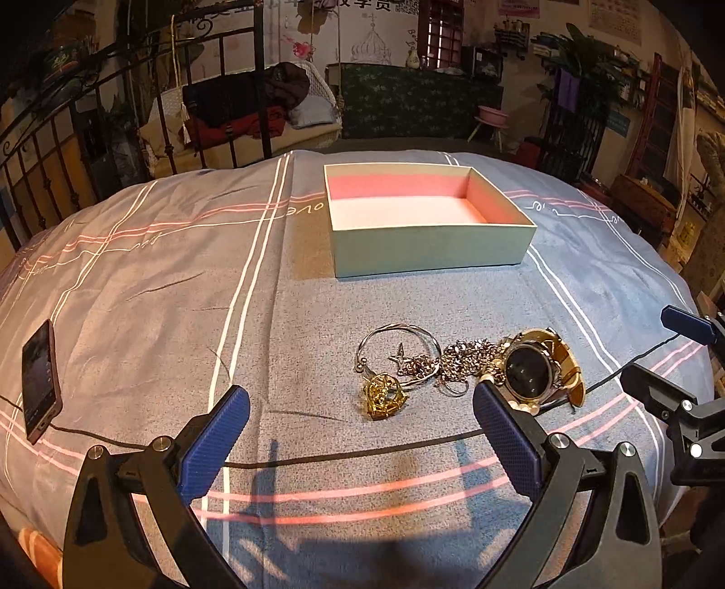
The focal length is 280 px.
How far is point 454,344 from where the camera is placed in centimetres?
19.5

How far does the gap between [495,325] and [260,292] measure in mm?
205

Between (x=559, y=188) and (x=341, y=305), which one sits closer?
(x=341, y=305)

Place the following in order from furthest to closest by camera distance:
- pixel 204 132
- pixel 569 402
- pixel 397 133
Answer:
pixel 397 133 → pixel 204 132 → pixel 569 402

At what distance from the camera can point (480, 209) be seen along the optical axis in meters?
0.331

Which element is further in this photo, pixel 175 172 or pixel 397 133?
pixel 397 133

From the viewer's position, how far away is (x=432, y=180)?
1.109 feet

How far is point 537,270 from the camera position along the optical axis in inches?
10.29

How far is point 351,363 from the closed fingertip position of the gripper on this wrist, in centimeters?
5.3

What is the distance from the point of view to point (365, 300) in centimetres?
22.4

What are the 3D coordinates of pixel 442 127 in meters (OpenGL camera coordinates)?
(0.829, 1.837, -2.354)

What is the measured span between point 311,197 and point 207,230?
0.490 feet

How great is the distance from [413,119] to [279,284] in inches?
107.34

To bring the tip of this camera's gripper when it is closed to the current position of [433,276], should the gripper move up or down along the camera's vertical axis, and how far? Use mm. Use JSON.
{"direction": "up", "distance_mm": 61}

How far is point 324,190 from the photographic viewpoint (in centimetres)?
37.2

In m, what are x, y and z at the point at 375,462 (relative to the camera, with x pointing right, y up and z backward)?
(0.007, -0.084, -0.133)

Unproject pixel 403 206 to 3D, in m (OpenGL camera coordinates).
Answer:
(0.052, 0.125, -0.335)

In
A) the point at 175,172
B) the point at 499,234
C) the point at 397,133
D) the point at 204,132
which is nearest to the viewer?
the point at 499,234

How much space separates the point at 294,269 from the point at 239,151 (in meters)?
1.318

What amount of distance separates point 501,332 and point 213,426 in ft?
0.673

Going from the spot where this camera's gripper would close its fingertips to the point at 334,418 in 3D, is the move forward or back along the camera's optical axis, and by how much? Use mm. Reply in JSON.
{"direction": "forward", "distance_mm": 23}

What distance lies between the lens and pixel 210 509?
0.364 ft

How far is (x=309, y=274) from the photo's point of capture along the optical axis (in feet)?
0.817

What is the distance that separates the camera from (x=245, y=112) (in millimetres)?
1183

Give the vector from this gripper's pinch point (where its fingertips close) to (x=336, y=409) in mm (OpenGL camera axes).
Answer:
(-15, -27, -27)

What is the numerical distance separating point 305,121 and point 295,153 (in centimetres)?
106.9

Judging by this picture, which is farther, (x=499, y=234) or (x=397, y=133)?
(x=397, y=133)
